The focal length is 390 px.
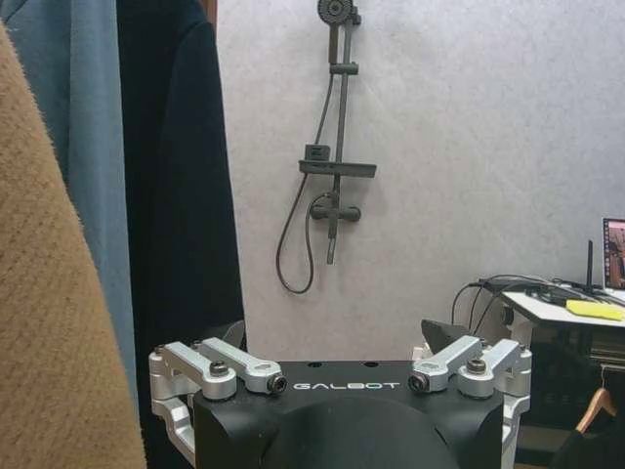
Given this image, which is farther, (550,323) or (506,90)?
(506,90)

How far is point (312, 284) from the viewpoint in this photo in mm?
1567

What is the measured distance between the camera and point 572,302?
1053 millimetres

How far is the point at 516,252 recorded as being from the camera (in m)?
1.463

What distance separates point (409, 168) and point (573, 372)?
33.95 inches

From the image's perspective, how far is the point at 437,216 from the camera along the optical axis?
4.865 ft

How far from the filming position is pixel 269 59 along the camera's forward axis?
4.914ft

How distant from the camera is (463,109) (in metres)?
1.433

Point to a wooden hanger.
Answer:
[596,409]

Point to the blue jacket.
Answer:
(89, 147)

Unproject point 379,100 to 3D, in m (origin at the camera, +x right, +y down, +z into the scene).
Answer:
(0.249, -0.533, 1.465)

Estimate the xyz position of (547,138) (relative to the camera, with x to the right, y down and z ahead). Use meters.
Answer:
(0.863, -0.375, 1.410)

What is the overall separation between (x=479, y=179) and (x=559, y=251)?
0.409 metres

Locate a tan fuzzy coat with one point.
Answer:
(39,323)

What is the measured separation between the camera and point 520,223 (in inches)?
57.12

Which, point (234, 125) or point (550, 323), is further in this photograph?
point (234, 125)

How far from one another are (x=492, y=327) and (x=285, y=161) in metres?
1.031

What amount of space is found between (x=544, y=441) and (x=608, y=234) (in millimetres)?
702

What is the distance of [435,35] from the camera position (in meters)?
1.418

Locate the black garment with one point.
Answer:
[181,194]
